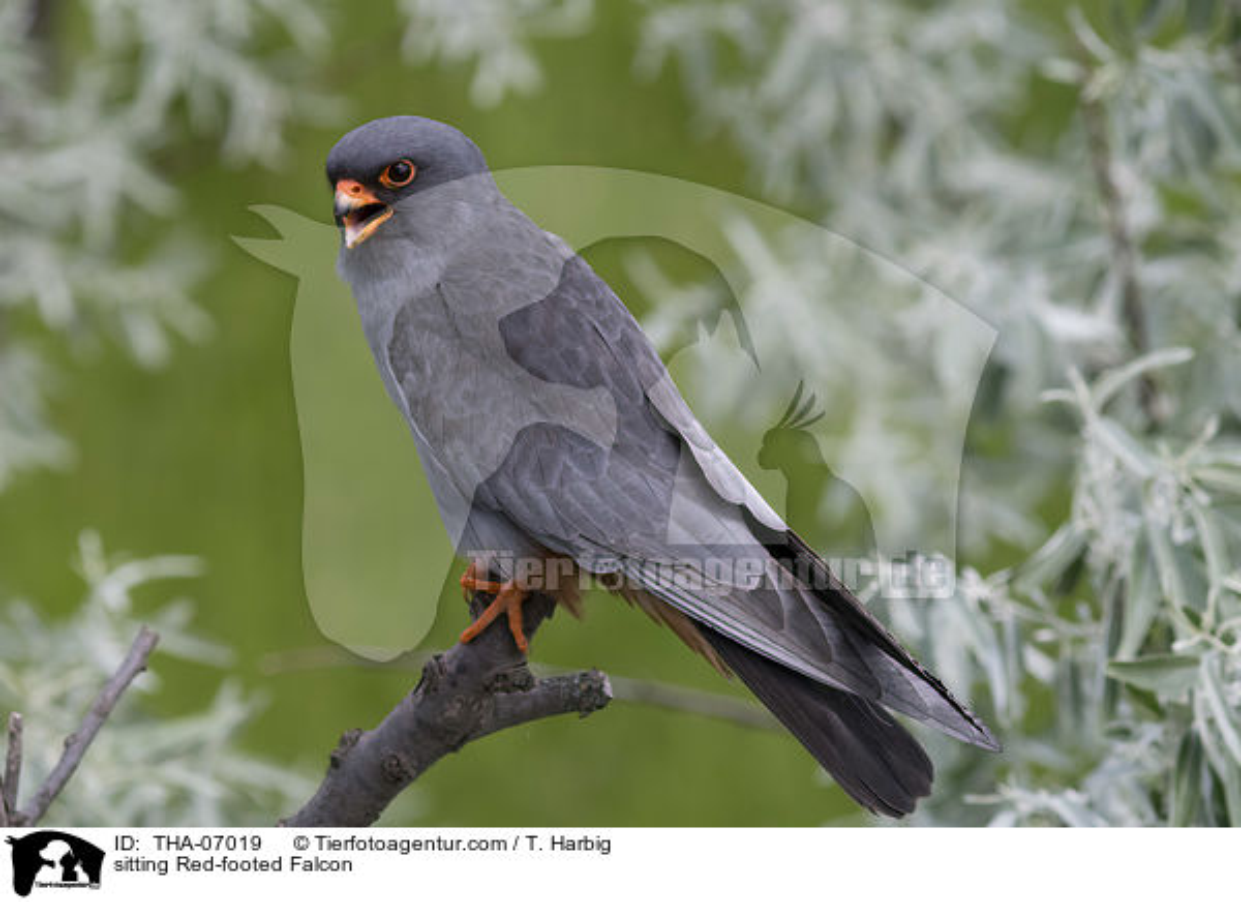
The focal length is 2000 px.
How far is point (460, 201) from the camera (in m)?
0.639
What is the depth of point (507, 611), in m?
0.695
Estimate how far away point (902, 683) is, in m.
0.598
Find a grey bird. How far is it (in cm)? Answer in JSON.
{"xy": [600, 458], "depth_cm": 65.0}
